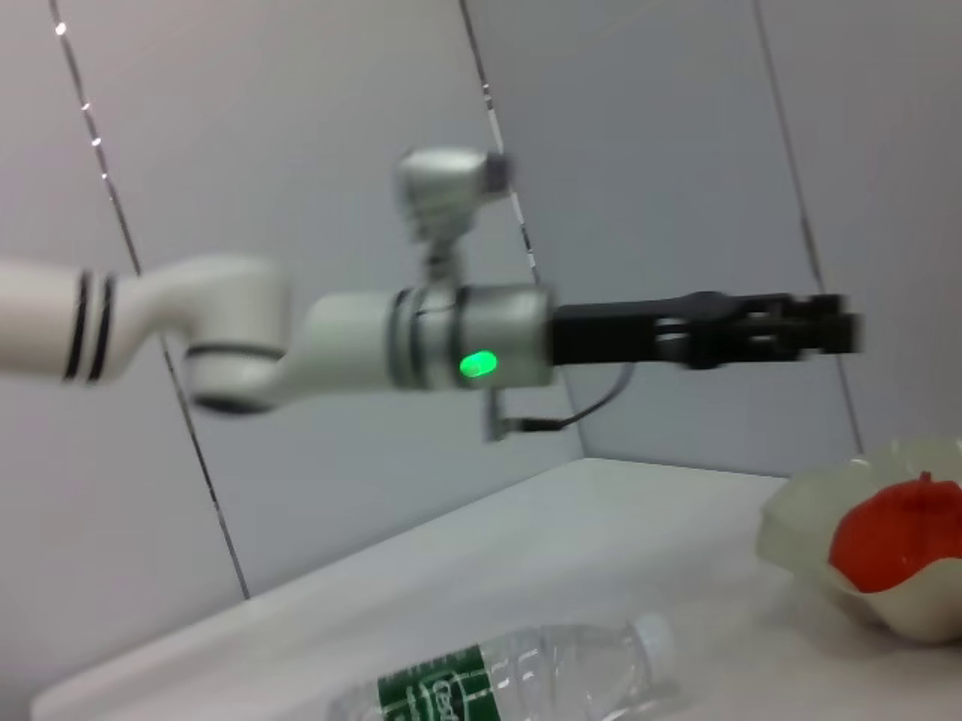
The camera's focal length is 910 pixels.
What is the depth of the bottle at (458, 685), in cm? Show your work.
Real size ≈ 16.9 cm
Edge pixels: (336, 699), (672, 662)
Size in the image = √((672 − 336)² + (699 − 662)²) = 338 px
Depth = focal length × real size / size in the image = 910 × 16.9 / 338 = 45.5 cm
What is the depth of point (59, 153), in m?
0.813
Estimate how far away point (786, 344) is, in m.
0.475
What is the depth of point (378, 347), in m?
0.498
